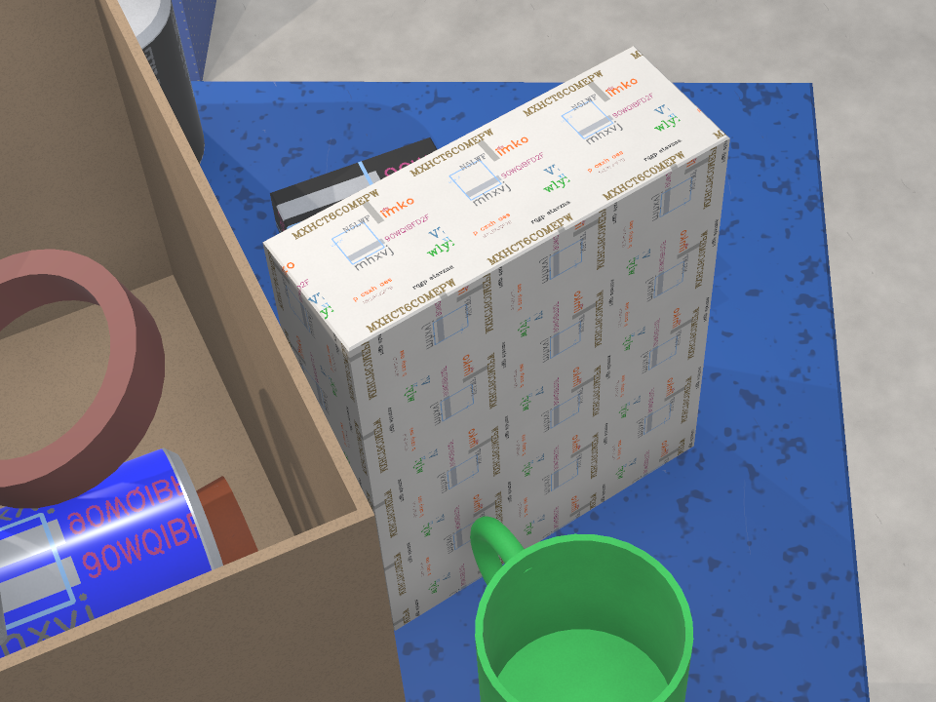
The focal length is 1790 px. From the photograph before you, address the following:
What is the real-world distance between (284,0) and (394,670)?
169.8 cm

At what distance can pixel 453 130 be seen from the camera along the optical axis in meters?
0.951

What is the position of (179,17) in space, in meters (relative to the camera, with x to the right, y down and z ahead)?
(-0.333, -0.386, 2.068)

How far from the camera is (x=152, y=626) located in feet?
1.824

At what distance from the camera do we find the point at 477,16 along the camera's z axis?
7.266 ft

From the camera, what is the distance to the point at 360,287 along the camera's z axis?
0.624 metres

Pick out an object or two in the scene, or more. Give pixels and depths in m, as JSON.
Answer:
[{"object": "box", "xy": [513, 318], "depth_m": 0.657}]

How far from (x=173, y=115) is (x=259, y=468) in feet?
0.715

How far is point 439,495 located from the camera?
71.9cm

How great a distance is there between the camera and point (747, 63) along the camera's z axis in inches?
84.62

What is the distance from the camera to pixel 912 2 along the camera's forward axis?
2.198 m

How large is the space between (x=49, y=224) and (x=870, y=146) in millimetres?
1409

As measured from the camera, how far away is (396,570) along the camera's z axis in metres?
0.743

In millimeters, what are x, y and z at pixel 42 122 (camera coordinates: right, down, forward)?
(-187, -100, 784)

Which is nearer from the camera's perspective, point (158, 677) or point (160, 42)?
point (158, 677)

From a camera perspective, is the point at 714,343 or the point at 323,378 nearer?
the point at 323,378

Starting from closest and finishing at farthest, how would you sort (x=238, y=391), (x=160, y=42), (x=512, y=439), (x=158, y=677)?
1. (x=158, y=677)
2. (x=512, y=439)
3. (x=238, y=391)
4. (x=160, y=42)

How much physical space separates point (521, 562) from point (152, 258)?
0.280 metres
